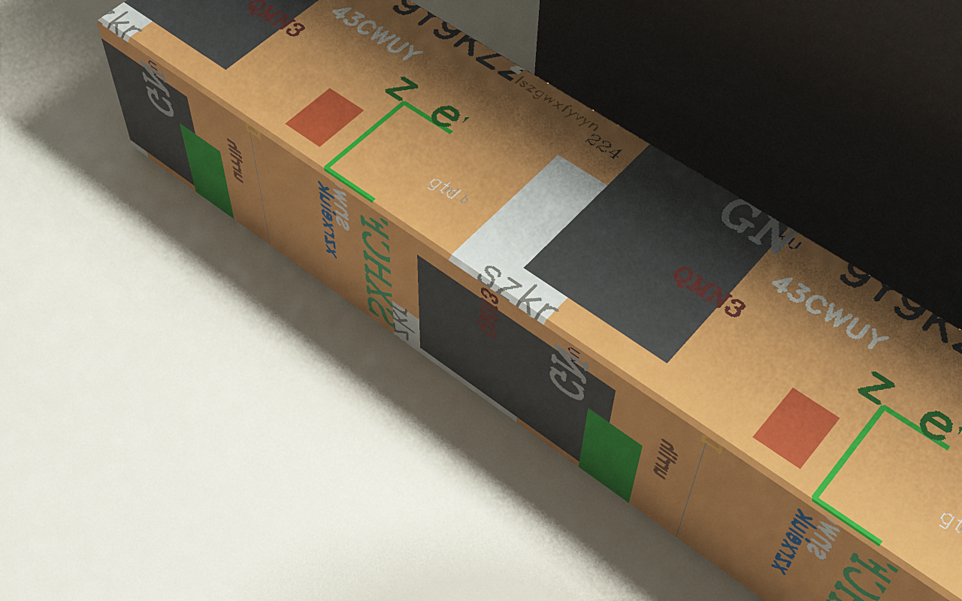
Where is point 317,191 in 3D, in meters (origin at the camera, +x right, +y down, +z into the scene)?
(-0.029, -0.019, 0.239)

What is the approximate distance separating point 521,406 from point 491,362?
0.034 feet

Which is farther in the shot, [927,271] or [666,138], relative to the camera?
[666,138]

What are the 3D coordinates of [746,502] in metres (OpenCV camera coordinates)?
(0.041, 0.032, 0.210)

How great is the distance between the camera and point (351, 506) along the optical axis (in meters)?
0.236

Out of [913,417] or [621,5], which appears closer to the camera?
[913,417]

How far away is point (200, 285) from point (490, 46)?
8.8cm

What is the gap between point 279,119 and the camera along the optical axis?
0.240 meters

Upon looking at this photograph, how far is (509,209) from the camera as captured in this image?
229mm

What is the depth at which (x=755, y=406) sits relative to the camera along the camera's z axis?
20.7 cm

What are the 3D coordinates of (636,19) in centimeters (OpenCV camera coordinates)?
(2.9, -5.2, 24.8)

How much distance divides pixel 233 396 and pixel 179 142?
0.053 metres

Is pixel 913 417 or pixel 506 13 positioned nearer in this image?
pixel 913 417

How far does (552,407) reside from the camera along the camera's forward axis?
23.3 cm

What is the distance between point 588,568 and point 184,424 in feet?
0.254

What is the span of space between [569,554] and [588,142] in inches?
2.83

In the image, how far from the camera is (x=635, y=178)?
0.233m

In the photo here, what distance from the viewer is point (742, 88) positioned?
0.243 meters

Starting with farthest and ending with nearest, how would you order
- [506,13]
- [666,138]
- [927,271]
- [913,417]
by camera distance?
[506,13]
[666,138]
[927,271]
[913,417]

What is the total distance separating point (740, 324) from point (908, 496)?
3.7 centimetres

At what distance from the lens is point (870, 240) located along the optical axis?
0.249 metres

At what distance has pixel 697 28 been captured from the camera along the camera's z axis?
0.240 metres

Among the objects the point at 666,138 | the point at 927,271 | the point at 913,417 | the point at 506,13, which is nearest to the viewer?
the point at 913,417
